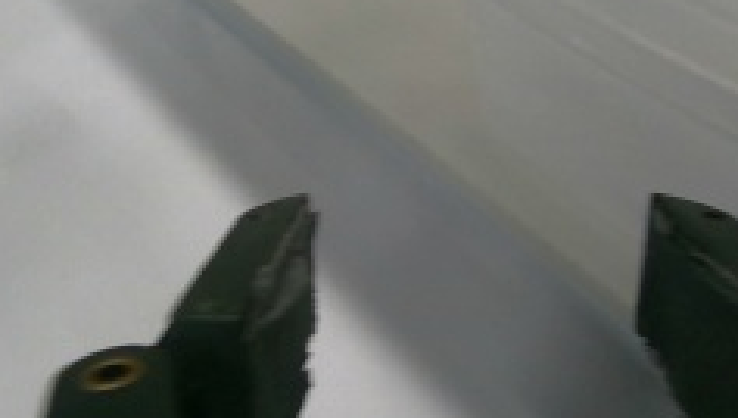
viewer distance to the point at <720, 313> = 3.0 in.
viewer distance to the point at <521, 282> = 6.7 in.
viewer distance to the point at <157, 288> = 7.5 in.
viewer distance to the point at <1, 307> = 7.8 in.
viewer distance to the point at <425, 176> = 7.8 in.
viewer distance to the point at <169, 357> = 2.9 in.
